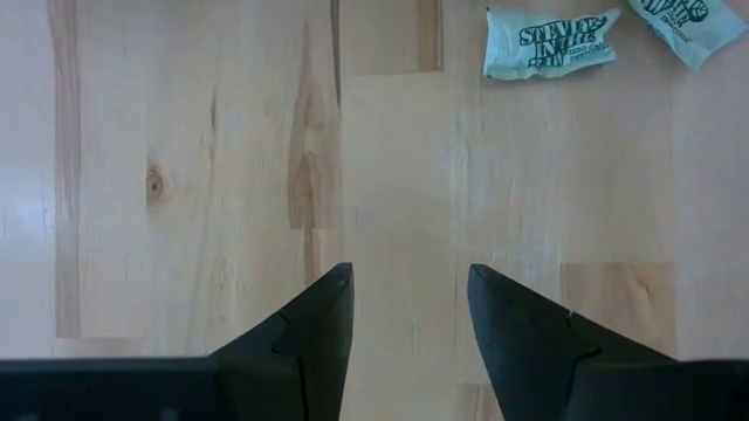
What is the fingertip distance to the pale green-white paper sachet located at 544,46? About 10.4 centimeters straight-line.
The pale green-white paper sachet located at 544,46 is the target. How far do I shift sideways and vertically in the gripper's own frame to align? Shift 5.3 centimeters to the right and 6.7 centimeters up.
